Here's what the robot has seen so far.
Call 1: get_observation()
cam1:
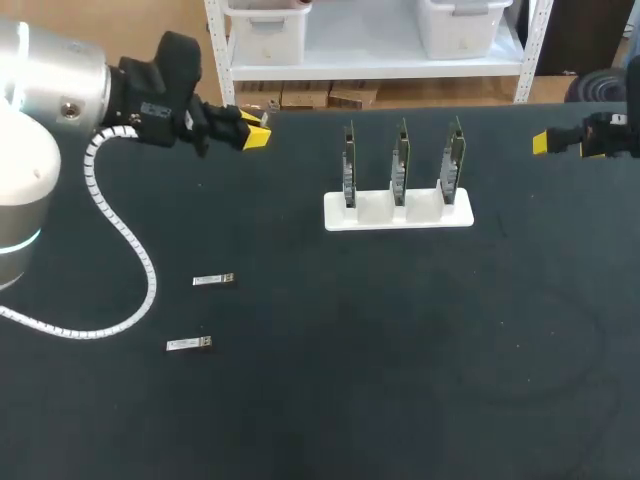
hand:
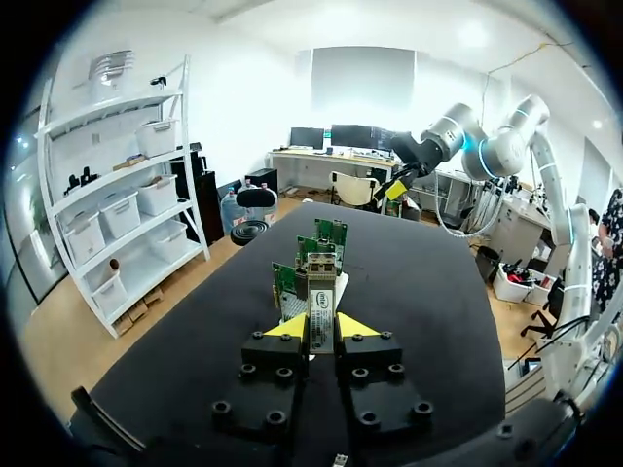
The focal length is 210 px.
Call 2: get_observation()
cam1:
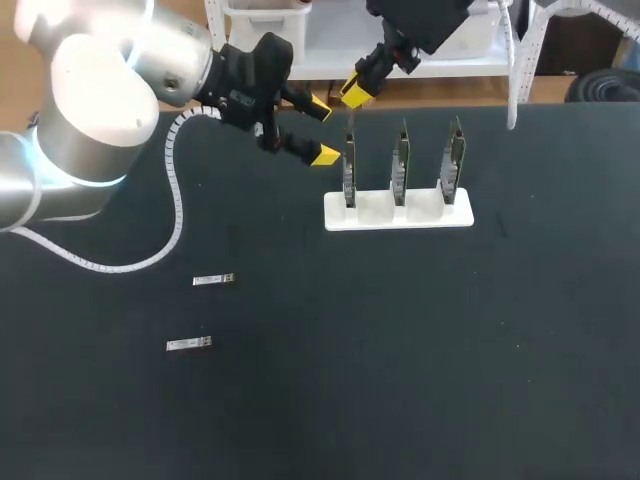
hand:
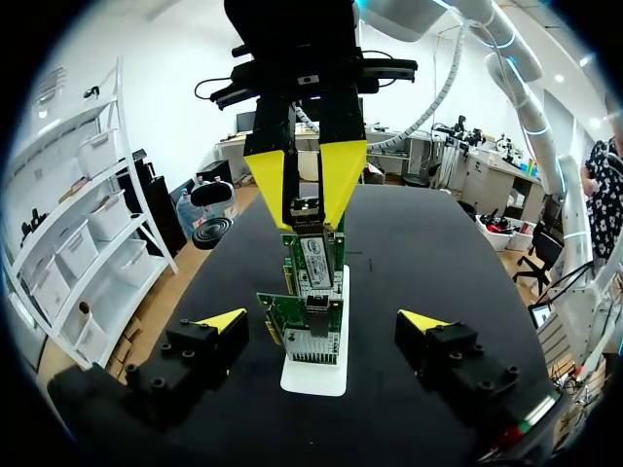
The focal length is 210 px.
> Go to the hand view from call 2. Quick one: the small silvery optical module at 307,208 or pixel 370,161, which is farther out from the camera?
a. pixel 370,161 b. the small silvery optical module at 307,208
a
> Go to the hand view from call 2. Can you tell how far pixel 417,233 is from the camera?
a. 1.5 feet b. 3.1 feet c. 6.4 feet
a
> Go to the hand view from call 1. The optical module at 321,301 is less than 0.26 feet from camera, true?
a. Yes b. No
b
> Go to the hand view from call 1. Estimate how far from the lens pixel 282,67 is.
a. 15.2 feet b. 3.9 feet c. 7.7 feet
c
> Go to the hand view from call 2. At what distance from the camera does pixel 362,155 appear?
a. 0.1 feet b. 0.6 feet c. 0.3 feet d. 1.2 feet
c
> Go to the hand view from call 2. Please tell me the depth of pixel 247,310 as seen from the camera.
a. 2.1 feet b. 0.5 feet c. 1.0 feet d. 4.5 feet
c
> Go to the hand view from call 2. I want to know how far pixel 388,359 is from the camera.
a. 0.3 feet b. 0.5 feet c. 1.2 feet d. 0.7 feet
d
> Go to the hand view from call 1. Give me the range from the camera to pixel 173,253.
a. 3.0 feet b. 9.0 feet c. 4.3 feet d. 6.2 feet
c
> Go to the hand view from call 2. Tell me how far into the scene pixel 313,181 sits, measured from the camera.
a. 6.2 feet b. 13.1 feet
a
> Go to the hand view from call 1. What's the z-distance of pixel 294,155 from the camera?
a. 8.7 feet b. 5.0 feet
a
